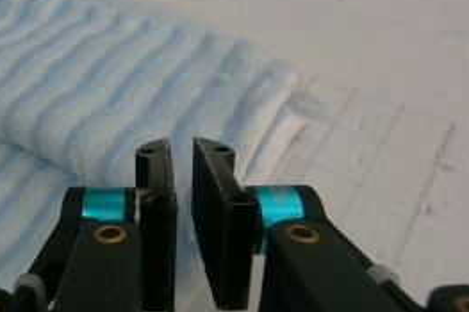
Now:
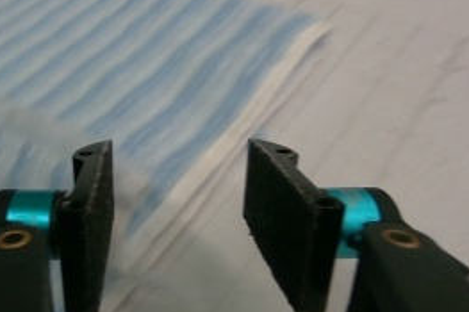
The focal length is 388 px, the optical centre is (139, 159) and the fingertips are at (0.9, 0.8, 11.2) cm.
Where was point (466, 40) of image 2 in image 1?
[453, 127]
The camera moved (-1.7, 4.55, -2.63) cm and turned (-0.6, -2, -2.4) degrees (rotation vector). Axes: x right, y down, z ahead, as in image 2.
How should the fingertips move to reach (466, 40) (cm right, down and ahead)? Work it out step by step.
Same point in image 1: (453, 127)
Lens distortion: small
With the camera's turn undone = (453, 127) rotated by (0.6, 2, 2.4) degrees = (478, 136)
Disparity in y = 136 - 40 = 96 px
Pixels from centre = 136 - 159 = -23 px
Depth = (focal length × move down - pixels from centre × move ahead) / disparity = (388 × 4.55 - (-23) × (-2.63)) / 96 = (1765.4 - 60.49) / 96 = 1704.91 / 96 = 17.8 cm
Right of the camera ≈ 15.2 cm
Down from the camera ≈ -5.5 cm
From the fingertips = (right, down, depth) - fingertips = (15.2, -5.5, 17.8) - (0.9, 0.8, 11.2) = (14.3, -6.3, 6.6) cm
Between the fingers? no
